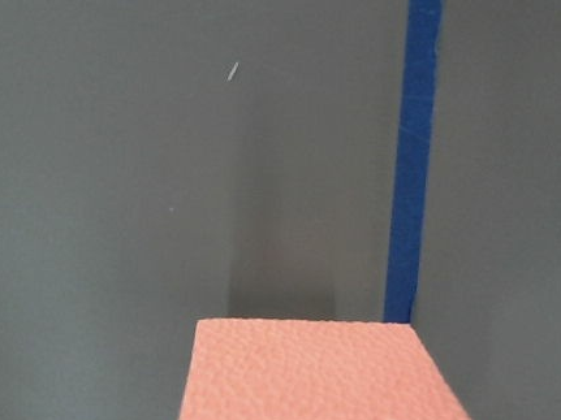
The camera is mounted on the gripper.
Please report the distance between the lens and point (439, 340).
0.193 m
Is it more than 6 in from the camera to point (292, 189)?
yes
